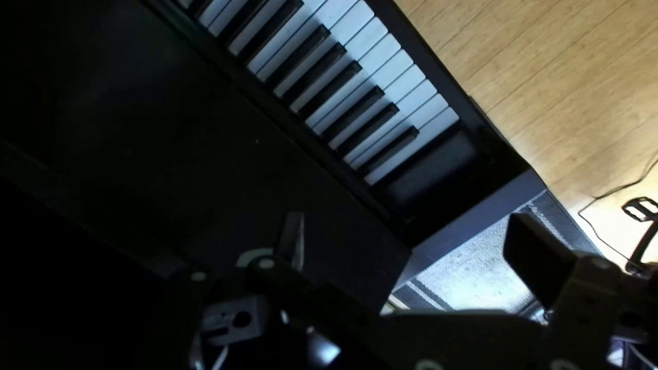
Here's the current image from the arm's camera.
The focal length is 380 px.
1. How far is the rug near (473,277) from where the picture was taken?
About 1152 millimetres
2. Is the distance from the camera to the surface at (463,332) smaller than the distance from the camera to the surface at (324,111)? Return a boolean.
True
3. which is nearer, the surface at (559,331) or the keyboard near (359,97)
The surface at (559,331)
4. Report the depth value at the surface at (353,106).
About 463 millimetres
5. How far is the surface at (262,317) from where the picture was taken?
About 117 millimetres
